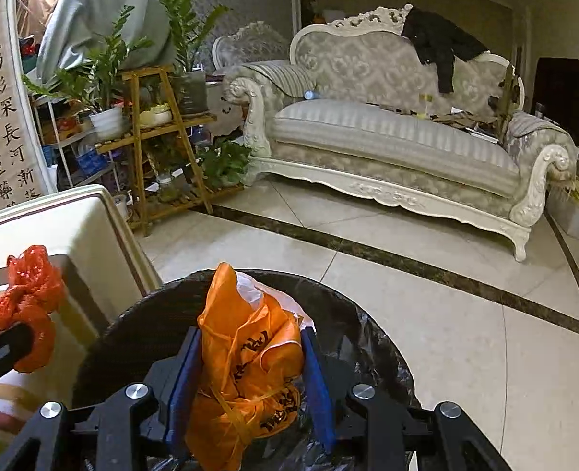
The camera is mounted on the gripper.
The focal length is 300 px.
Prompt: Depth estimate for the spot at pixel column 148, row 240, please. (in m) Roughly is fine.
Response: 1.3

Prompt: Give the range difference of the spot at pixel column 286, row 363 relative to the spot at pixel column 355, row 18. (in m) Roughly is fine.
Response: -1.5

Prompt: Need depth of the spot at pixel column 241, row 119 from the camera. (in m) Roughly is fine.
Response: 2.6

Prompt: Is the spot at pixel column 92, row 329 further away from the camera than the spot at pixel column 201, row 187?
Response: no

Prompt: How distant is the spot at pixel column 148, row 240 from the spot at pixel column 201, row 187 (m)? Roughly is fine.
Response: 0.4

